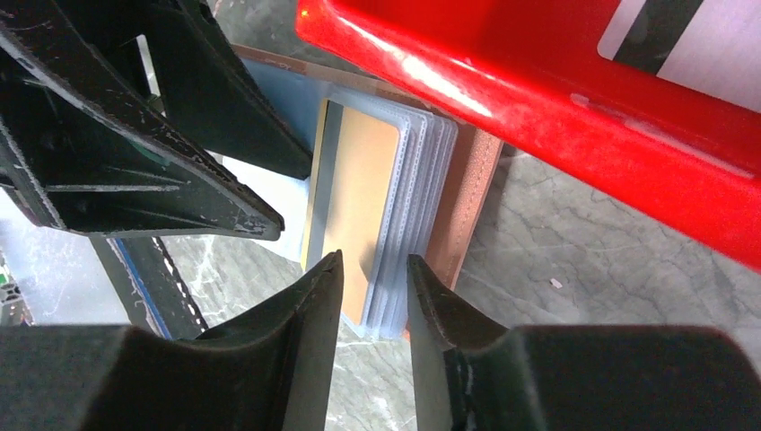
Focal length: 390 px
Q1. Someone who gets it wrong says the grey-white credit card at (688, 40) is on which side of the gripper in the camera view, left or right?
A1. left

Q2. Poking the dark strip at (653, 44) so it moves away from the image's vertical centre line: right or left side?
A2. left

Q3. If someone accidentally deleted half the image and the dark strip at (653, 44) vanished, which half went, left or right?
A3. right

